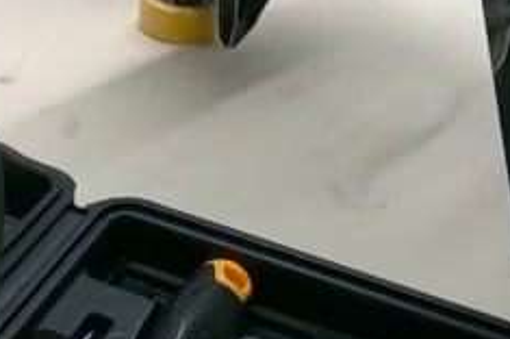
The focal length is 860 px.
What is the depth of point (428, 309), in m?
0.28
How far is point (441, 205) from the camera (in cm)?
37.9
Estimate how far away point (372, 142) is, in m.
0.41
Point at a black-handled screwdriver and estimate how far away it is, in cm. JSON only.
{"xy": [196, 333], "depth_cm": 26.4}
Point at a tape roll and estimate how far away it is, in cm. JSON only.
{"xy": [176, 24], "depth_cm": 45.5}
